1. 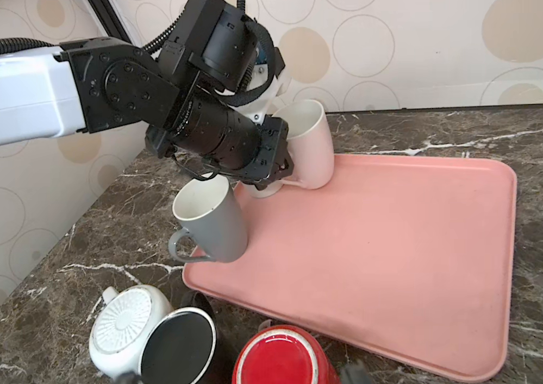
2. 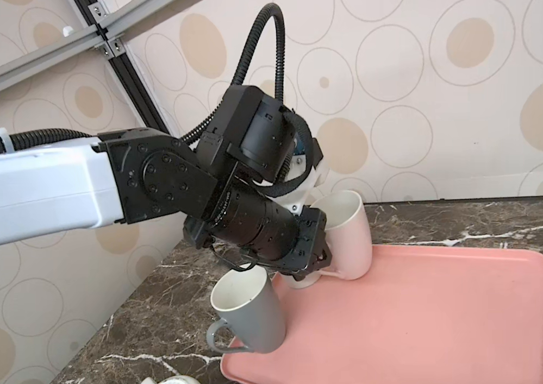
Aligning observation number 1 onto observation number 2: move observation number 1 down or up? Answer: down
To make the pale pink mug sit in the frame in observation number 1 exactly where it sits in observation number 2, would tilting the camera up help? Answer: yes
